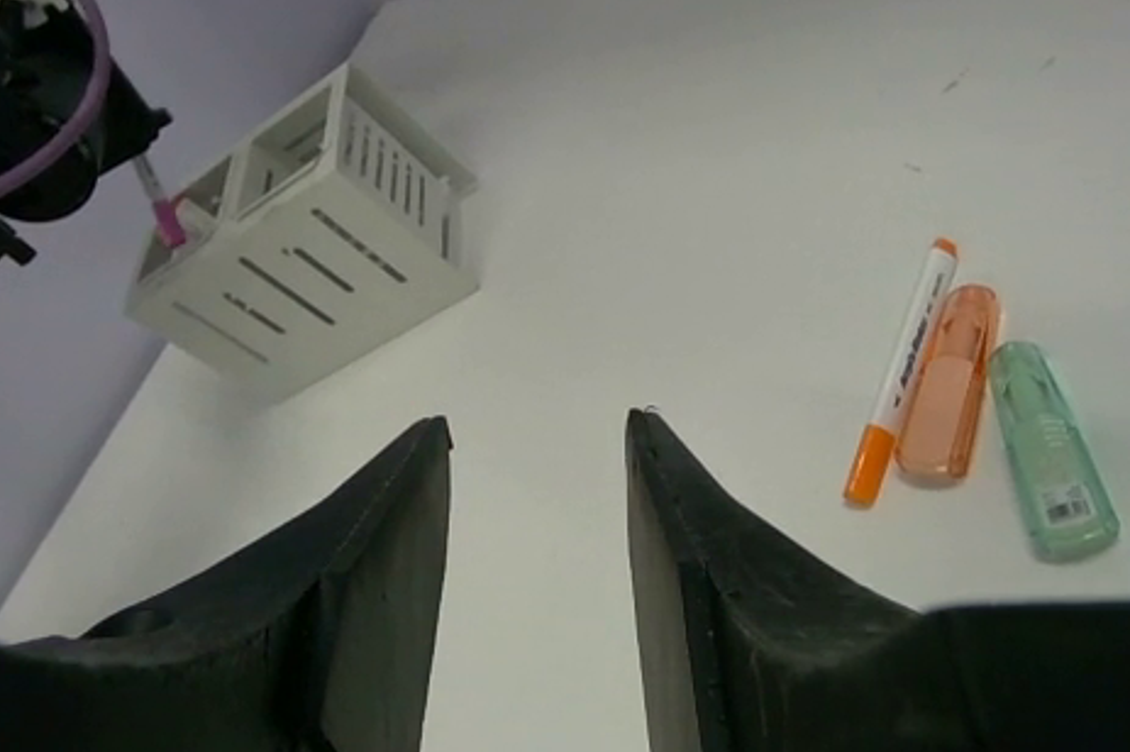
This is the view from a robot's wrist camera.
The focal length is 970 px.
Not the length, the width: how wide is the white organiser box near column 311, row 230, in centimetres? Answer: Approximately 21.7 centimetres.
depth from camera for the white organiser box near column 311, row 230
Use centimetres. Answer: That's 57.3 centimetres.
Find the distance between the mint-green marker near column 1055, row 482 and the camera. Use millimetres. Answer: Approximately 325 millimetres.
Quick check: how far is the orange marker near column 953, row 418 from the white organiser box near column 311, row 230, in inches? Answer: Around 14.8 inches, point to point.
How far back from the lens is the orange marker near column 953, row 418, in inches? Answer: The depth is 14.3 inches.
